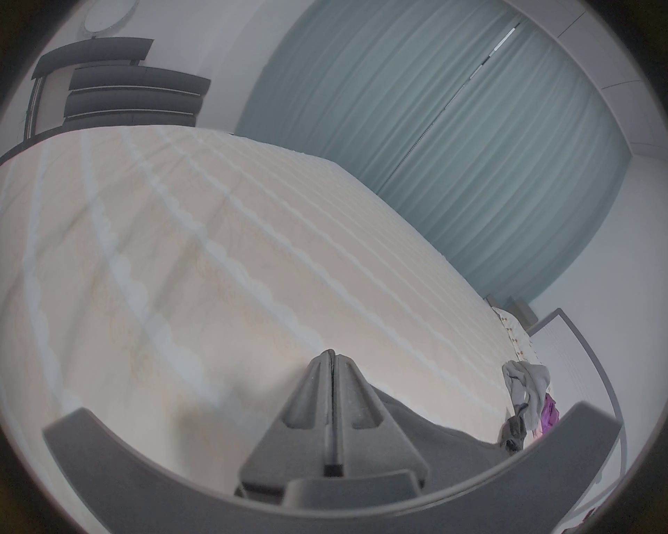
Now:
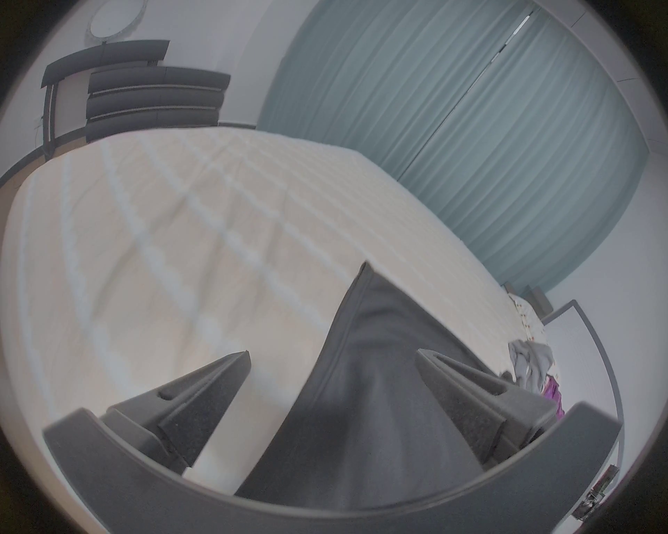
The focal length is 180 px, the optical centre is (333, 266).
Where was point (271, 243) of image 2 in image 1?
[177, 272]
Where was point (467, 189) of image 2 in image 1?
[448, 201]
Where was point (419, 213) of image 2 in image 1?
[400, 226]
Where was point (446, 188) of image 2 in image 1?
[427, 200]
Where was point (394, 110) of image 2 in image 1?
[375, 120]
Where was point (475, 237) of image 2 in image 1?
[457, 250]
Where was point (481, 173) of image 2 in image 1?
[463, 184]
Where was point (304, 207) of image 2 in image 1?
[248, 216]
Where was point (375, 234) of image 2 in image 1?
[347, 252]
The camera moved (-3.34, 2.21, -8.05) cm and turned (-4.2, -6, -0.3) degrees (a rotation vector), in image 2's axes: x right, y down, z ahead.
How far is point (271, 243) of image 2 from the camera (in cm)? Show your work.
In image 1: (177, 272)
Lens distortion: too large to triangulate
Depth ≈ 20.0 cm
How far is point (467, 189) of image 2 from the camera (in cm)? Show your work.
In image 1: (448, 201)
Lens distortion: too large to triangulate
Depth ≈ 108.1 cm
